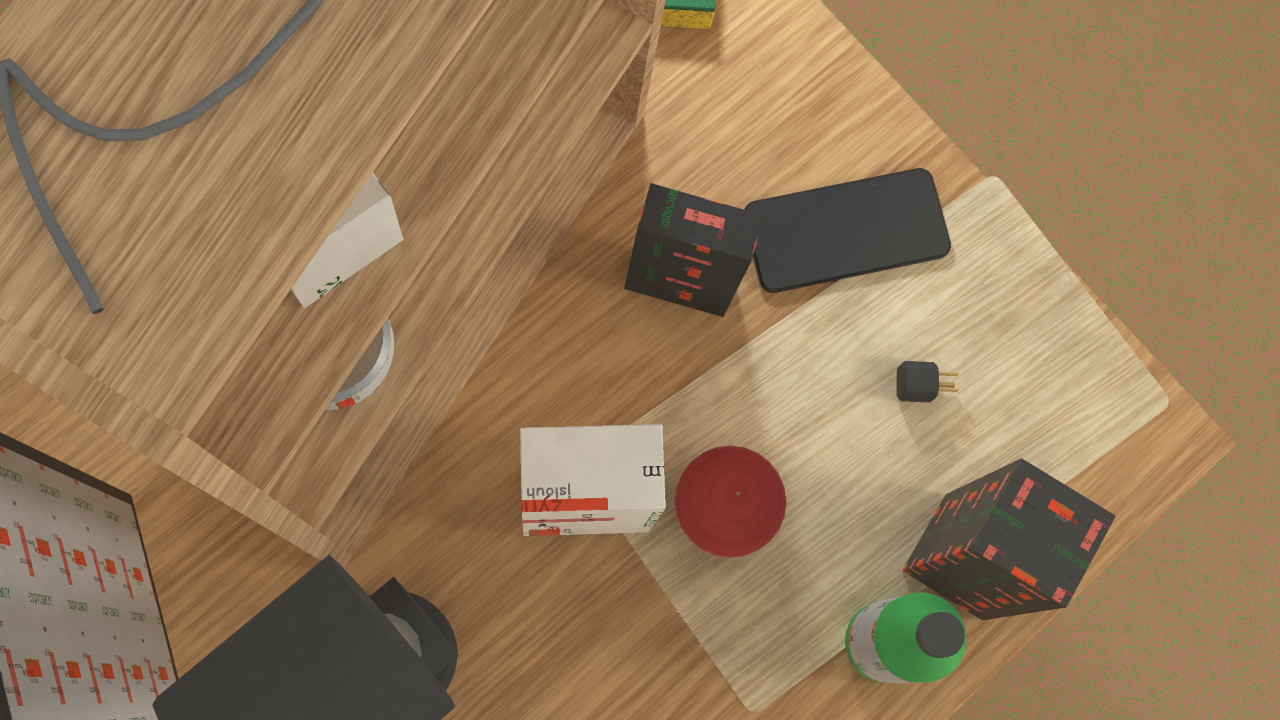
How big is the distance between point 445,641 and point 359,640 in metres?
0.546

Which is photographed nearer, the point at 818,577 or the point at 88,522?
the point at 88,522

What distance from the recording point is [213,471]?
69.4 cm

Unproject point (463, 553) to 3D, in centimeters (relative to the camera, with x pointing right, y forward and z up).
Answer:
(-13.6, 119.9, -14.9)

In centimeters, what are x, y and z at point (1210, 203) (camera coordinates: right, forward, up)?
(74.0, 202.2, 20.3)

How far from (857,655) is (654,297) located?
322 millimetres

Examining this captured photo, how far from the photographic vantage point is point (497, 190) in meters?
1.045

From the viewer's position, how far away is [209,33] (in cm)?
65.1

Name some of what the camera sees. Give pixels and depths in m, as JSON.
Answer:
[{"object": "bottle", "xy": [906, 639], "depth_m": 1.058}]

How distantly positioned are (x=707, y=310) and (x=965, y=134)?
89.5 centimetres

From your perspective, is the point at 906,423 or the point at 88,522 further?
the point at 906,423

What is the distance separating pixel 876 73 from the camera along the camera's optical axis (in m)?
1.303

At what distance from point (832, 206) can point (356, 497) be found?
0.445 meters

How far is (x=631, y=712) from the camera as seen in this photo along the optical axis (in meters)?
1.182

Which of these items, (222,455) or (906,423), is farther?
(906,423)

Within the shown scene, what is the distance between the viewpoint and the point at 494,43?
86.2cm

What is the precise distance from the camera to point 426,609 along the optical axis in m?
1.154

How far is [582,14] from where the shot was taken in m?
0.869
